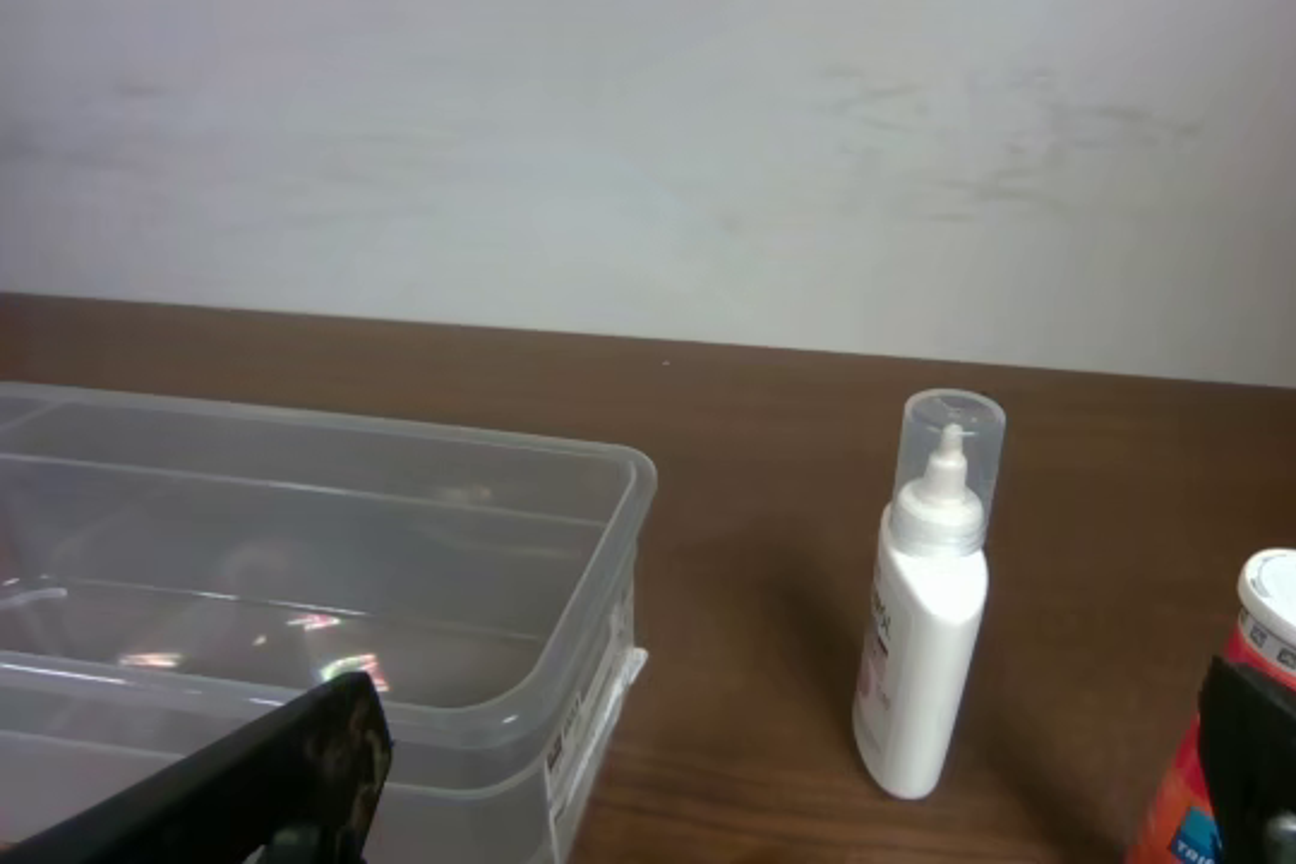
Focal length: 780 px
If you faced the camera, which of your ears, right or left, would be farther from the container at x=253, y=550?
Left.
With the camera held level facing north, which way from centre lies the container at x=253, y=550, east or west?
West.
